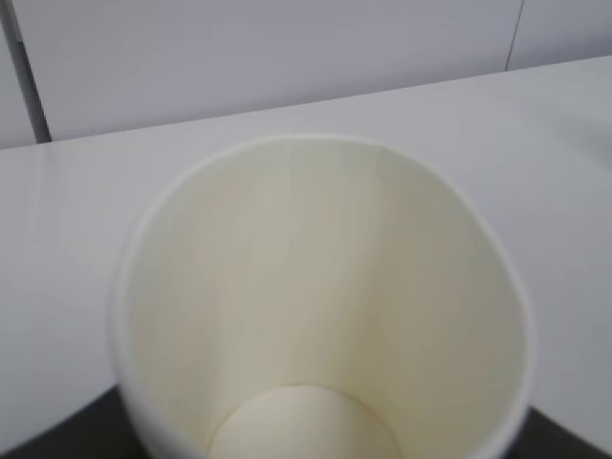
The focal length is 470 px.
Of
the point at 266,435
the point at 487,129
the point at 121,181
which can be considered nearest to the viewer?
the point at 266,435

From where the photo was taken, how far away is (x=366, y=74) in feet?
1.22

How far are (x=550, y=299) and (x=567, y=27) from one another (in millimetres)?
356

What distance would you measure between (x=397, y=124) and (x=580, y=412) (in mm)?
217

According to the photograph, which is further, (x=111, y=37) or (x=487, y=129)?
(x=487, y=129)

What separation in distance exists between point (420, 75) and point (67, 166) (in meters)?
0.28

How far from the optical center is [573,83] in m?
0.40

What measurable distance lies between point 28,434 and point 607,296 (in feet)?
0.69

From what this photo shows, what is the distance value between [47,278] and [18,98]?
0.462 ft

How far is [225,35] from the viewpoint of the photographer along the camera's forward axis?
30.7 cm

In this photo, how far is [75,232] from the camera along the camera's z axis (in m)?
0.21

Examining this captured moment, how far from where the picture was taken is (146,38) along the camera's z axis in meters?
0.29

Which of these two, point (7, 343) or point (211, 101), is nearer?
point (7, 343)

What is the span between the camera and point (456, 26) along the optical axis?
0.38 m

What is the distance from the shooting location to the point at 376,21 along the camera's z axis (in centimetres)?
35.0

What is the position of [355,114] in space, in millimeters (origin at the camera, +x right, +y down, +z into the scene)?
(35, -72, 338)

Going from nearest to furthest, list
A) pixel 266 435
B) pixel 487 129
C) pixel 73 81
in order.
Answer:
pixel 266 435 → pixel 73 81 → pixel 487 129

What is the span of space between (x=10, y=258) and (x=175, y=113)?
15.4 centimetres

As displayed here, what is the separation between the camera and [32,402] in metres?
0.14

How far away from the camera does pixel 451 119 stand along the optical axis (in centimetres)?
33.5

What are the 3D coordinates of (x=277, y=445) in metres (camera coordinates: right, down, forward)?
(-0.008, 0.067, 0.138)

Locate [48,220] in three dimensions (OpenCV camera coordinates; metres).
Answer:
(-0.121, 0.003, 0.222)

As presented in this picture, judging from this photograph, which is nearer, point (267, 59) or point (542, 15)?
point (267, 59)
